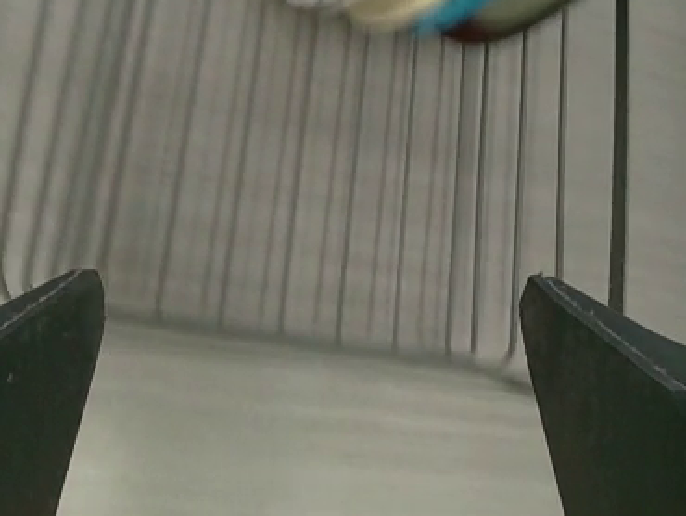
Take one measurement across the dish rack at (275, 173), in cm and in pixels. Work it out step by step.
Real size ≈ 36.2 cm
Edges: (40, 14), (627, 99)
Apparent size = √((627 - 40)² + (99 - 14)²) = 593 px
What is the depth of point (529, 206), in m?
0.437
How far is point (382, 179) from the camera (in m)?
0.413
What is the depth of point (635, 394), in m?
0.096
